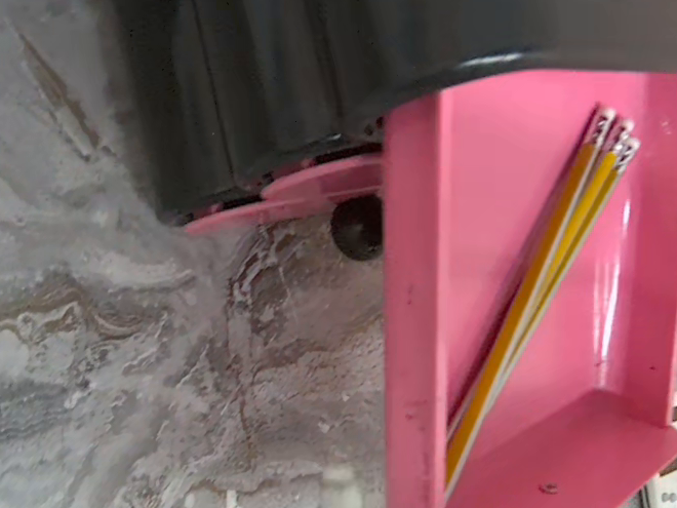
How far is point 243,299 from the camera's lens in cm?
31.4

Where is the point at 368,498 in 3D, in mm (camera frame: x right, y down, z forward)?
(15, 114, 342)

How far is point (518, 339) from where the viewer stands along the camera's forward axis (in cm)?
26.0

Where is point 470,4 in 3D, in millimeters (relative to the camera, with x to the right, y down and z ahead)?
(32, -56, 166)

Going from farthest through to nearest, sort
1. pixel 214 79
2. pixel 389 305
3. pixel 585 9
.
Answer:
pixel 214 79 > pixel 389 305 > pixel 585 9

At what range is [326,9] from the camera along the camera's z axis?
185mm

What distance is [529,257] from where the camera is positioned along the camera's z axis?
0.266 m

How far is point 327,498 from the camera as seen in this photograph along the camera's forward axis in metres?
0.325

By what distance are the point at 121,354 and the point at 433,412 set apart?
13.9 cm

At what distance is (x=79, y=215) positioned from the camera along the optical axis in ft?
0.897

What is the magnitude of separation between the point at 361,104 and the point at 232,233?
14.8cm

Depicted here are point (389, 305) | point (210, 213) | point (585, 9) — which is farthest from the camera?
point (210, 213)

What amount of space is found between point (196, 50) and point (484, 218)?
0.116 metres

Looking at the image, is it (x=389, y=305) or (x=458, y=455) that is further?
(x=458, y=455)

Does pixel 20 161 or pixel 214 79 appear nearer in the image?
pixel 214 79

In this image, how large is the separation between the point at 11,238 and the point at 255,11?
0.123m

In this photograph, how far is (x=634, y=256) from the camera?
1.016 feet

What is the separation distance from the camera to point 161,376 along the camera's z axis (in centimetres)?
28.4

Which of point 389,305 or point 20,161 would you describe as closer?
point 389,305

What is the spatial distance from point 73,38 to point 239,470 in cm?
18.3

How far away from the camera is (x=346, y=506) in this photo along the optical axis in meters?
0.325

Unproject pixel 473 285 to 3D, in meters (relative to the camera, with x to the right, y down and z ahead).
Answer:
(0.048, 0.011, 0.245)

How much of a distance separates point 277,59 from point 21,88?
4.68 inches
